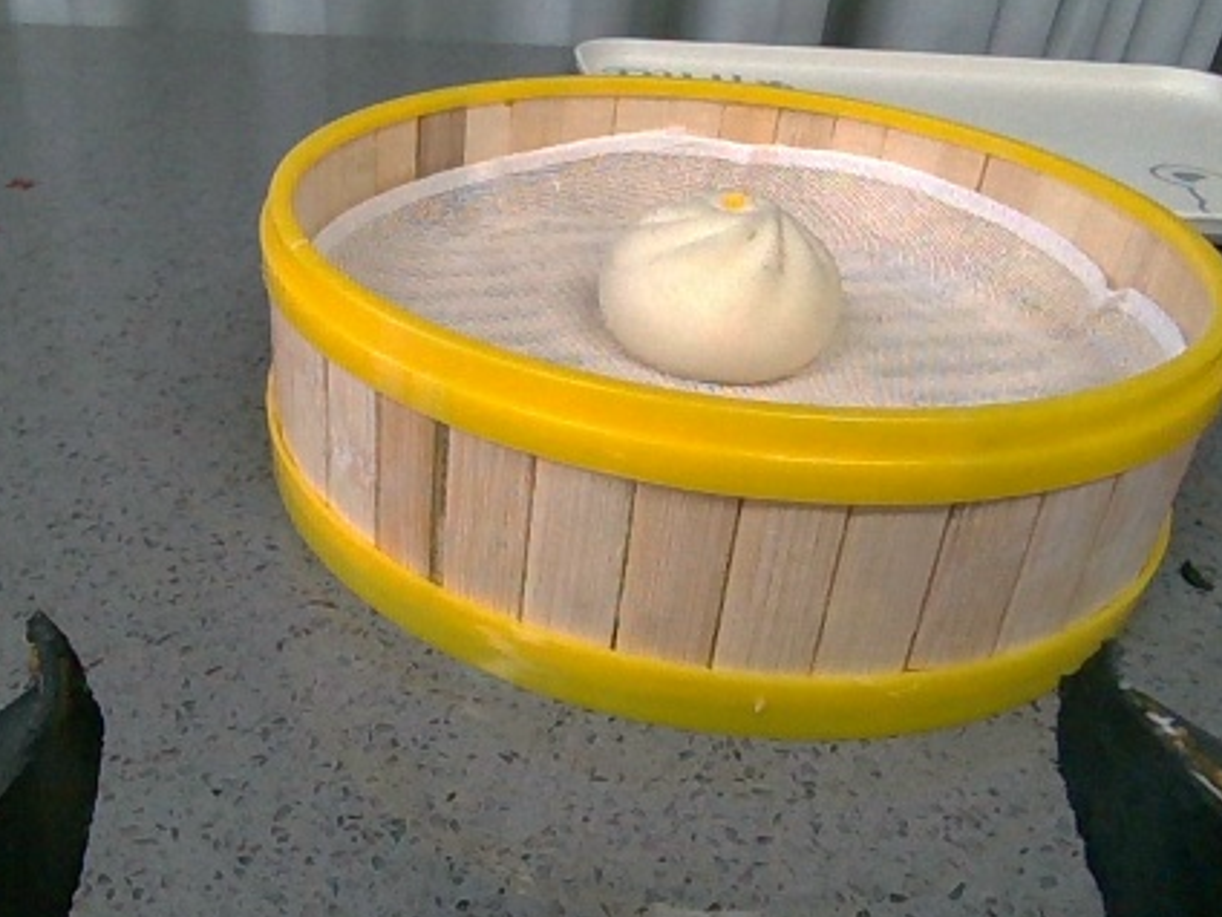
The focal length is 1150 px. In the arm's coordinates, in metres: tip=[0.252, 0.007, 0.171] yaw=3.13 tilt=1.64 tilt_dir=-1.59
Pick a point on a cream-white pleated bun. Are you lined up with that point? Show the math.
Cream-white pleated bun: pixel (721, 286)
Spot straight below the gripper: below the picture
Gap right in the picture ≈ 0.049 m
Gap up in the picture ≈ 0.166 m
Picture right, in the arm's axes = (cos(yaw), sin(yaw)) = (cos(3.13), sin(3.13)) = (-1.000, 0.012)
Picture up, in the arm's axes = (-sin(yaw), cos(yaw)) = (-0.012, -1.000)
Move = gap right * picture right + gap up * picture up = 0.049 * (-1.000, 0.012) + 0.166 * (-0.012, -1.000) = (-0.051, -0.165) m
Goal = tip + move = (0.252, 0.007) + (-0.051, -0.165) = (0.201, -0.158) m
Length of the move = sqrt((-0.051)^2 + (-0.165)^2) = 0.173 m
Lined up (within 0.02 m)? 0.173 >= 0.02, so no
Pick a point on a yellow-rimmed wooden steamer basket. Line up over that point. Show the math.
Yellow-rimmed wooden steamer basket: pixel (756, 555)
Spot straight below the gripper: below the picture
Gap right in the picture ≈ 0.040 m
Gap up in the picture ≈ 0.081 m
Picture right, in the arm's axes = (cos(yaw), sin(yaw)) = (cos(3.13), sin(3.13)) = (-1.000, 0.012)
Picture up, in the arm's axes = (-sin(yaw), cos(yaw)) = (-0.012, -1.000)
Move = gap right * picture right + gap up * picture up = 0.040 * (-1.000, 0.012) + 0.081 * (-0.012, -1.000) = (-0.041, -0.081) m
Goal = tip + move = (0.252, 0.007) + (-0.041, -0.081) = (0.211, -0.074) m
Length of the move = sqrt((-0.041)^2 + (-0.081)^2) = 0.091 m
Lined up before the move (within 0.02 m)? 0.091 >= 0.02, so no
